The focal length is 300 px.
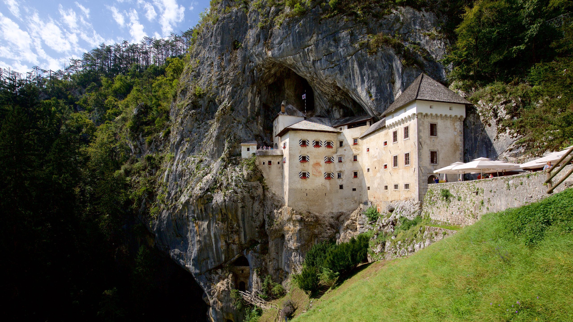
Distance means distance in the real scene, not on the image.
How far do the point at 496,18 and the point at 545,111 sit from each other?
9.45m

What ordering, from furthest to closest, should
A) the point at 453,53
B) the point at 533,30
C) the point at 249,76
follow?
1. the point at 249,76
2. the point at 453,53
3. the point at 533,30

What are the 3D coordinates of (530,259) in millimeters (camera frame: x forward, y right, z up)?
(10016, 8269, -3351)

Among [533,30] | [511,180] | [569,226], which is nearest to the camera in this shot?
[569,226]

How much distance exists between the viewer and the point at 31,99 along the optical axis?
138 feet

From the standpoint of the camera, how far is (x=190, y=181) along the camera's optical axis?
1437 inches

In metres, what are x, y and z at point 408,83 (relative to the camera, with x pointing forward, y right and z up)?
(27.77, 11.44, 7.31)

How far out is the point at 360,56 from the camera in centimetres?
2994

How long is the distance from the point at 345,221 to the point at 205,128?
71.1ft

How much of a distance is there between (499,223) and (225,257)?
2807 cm

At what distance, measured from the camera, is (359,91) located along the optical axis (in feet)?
99.3

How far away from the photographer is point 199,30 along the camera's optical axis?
47.3 metres

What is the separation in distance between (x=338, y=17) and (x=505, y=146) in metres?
20.3

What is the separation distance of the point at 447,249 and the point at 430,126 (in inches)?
506

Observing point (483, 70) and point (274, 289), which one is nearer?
point (483, 70)

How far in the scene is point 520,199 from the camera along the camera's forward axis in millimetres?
14023

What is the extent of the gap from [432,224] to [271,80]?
28319 millimetres

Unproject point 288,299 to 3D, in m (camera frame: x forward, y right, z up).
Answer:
(28.77, 0.23, -13.50)

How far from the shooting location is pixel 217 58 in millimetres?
40500

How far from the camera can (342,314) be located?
1582 cm

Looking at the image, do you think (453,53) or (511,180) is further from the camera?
(453,53)

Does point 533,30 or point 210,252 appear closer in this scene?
point 533,30

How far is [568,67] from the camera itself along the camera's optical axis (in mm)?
19109
